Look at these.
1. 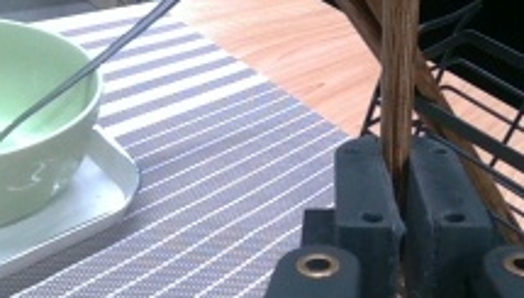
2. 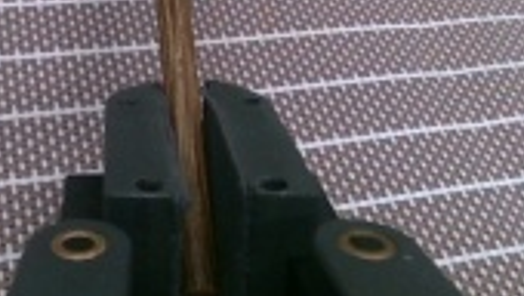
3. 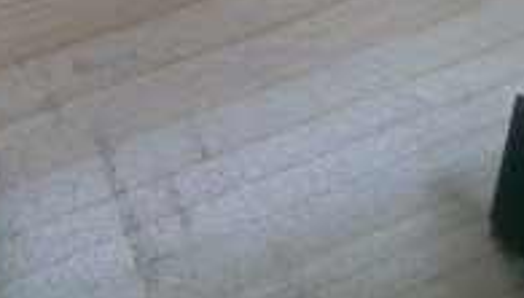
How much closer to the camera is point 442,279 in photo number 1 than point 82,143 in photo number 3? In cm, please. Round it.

3

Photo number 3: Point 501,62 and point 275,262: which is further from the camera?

point 501,62

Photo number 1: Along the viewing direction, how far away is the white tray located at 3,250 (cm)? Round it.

27

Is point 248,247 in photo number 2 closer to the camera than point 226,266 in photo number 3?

Yep.

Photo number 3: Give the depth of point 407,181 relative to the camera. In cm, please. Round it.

11

